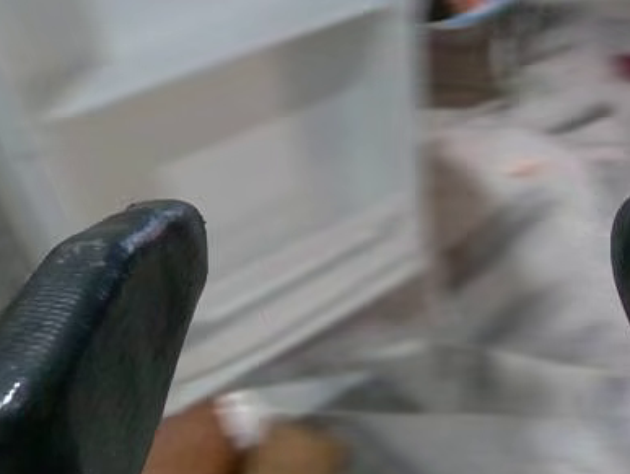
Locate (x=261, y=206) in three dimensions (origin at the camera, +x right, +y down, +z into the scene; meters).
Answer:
(-0.057, -0.034, 0.732)

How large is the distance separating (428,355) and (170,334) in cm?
101.3

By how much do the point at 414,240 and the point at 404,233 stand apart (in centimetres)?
1.6

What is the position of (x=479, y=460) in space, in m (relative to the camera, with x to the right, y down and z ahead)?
(0.230, 0.310, 0.926)

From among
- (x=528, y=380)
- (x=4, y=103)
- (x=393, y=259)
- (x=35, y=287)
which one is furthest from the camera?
(x=528, y=380)

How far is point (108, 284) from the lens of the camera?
71mm

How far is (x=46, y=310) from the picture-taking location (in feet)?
0.220

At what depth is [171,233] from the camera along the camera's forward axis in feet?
0.289

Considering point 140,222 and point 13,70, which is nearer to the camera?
point 140,222

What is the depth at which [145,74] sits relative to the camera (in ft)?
1.789

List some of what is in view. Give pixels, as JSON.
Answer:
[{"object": "fridge door", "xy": [218, 82]}]

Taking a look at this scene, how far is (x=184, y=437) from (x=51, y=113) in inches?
18.27

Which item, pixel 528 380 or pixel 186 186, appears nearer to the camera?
pixel 186 186

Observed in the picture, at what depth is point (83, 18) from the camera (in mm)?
527

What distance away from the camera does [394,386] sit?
1030mm

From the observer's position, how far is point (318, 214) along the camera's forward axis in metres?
0.776

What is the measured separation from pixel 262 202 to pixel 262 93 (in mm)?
132

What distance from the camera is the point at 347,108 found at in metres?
0.713
